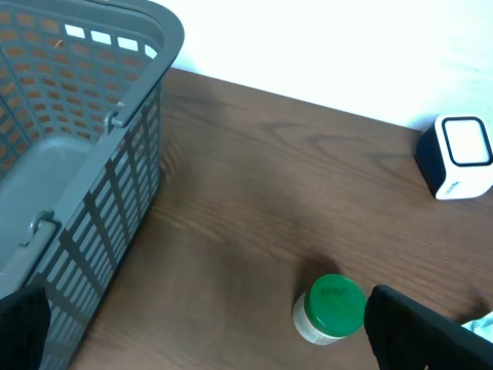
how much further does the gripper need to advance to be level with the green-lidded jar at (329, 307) 8.0 in
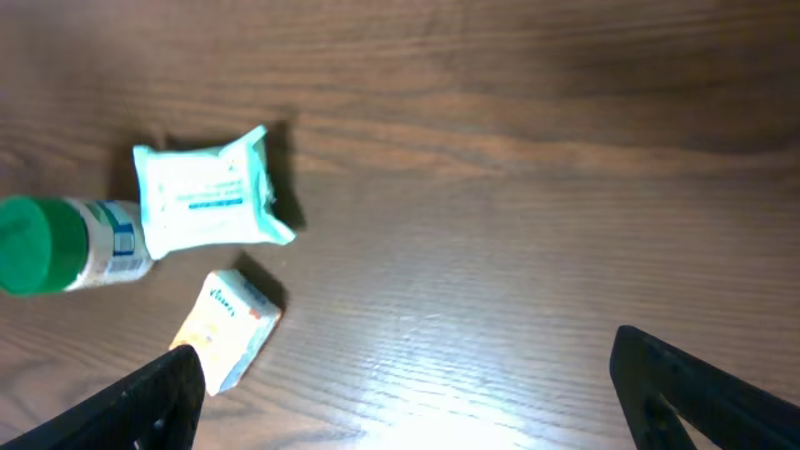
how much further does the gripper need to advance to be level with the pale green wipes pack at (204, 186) 7.6 in
